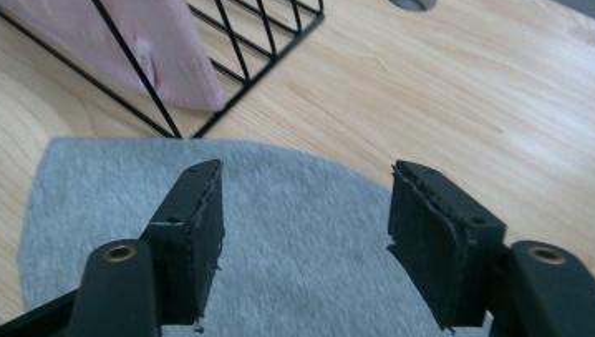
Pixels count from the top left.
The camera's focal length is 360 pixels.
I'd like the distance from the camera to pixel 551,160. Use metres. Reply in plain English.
The depth of pixel 551,160 is 0.254 metres.
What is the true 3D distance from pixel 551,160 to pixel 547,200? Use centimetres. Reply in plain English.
The distance separating pixel 551,160 and pixel 547,200 is roughly 3.3 centimetres.
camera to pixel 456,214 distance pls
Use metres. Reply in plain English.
Seen from the camera, pixel 456,214 lies at a depth of 0.076 metres.
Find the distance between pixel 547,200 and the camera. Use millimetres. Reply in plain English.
Measured from the camera, pixel 547,200 is 238 millimetres away.
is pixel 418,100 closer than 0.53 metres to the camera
Yes.
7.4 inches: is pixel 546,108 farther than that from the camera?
Yes.
